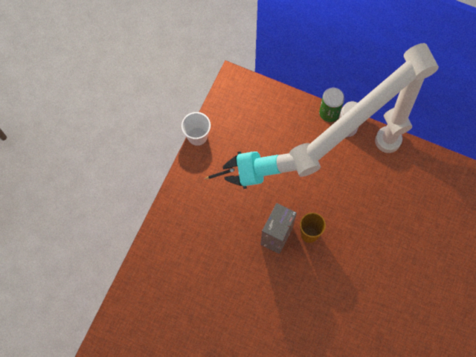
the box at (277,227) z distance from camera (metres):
2.05
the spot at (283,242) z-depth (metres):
2.13
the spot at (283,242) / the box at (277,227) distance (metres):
0.09
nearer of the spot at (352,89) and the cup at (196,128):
cup at (196,128)
